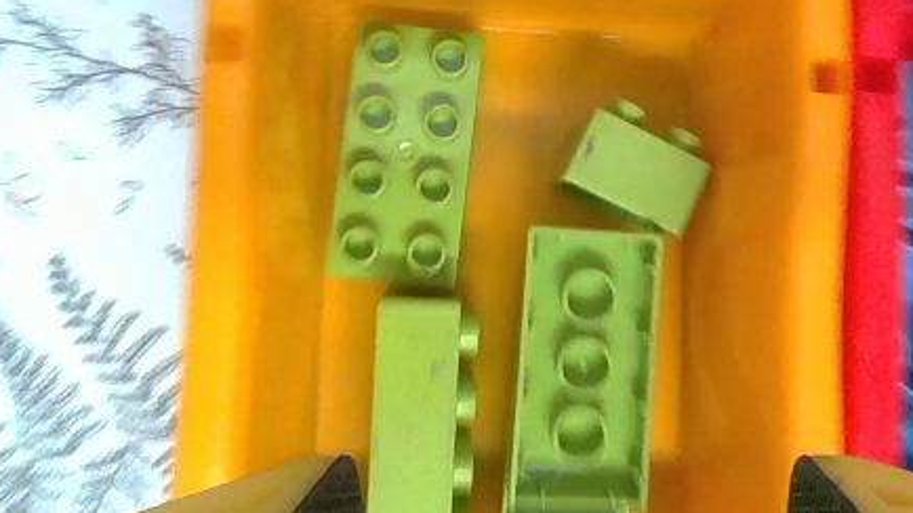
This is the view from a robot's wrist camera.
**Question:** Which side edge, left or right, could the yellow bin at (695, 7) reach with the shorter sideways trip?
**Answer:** Right

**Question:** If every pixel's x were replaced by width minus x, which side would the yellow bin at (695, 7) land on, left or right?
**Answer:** Left

